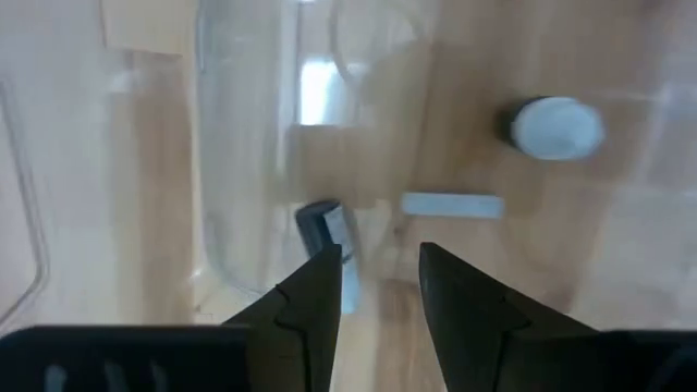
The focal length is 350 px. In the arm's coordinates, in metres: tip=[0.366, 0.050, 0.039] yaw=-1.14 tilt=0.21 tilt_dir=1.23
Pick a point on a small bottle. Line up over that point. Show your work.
Small bottle: pixel (328, 228)
Where the gripper would land: (390, 222)
Gap right in the picture ≈ -0.024 m
Gap up in the picture ≈ 0.000 m
Picture right, in the arm's axes = (cos(yaw), sin(yaw)) = (cos(-1.14), sin(-1.14)) = (0.418, -0.909)
Picture up, in the arm's axes = (-sin(yaw), cos(yaw)) = (0.909, 0.418)
Move = gap right × picture right + gap up × picture up = -0.024 × (0.418, -0.909) + 0.000 × (0.909, 0.418) = (-0.010, 0.022) m
New position = tip + move = (0.366, 0.050) + (-0.010, 0.022) = (0.356, 0.072) m
Length of the move = √((-0.010)² + 0.022²) = 0.024 m
Lined up before moving (within 0.02 m)? 0.024 ≥ 0.02, so no
